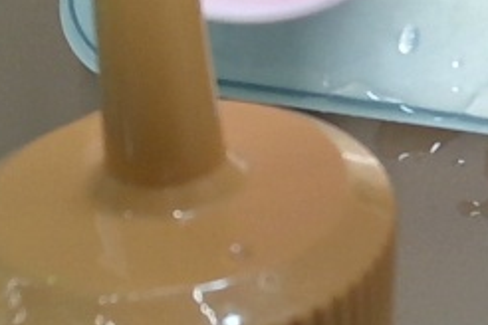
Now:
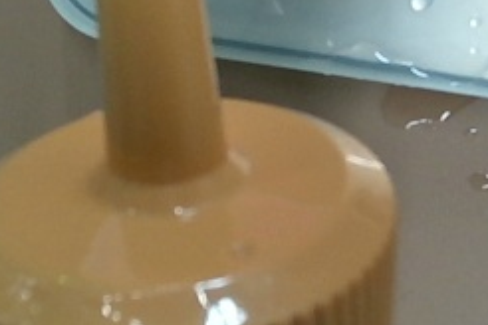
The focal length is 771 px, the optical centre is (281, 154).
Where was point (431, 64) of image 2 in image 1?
[418, 101]
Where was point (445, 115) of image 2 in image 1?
[434, 148]
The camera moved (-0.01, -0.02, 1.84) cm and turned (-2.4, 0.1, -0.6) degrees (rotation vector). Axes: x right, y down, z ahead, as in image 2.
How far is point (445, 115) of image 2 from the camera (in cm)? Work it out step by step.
In image 1: (434, 148)
Lens distortion: small
With the camera's turn undone = (434, 148) rotated by (2.4, -0.1, 0.6) degrees = (433, 117)
Parallax in x = 433 - 445 = -12 px
Pixels from centre = 433 - 281 = 152 px
Depth = (focal length · move right - pixels from centre · move ahead) / parallax = (771 · (-0.01) - 152 · 1.84) / (-12) = (-7.71 - 279.68) / (-12) = -287.39 / (-12) = 23.9 cm
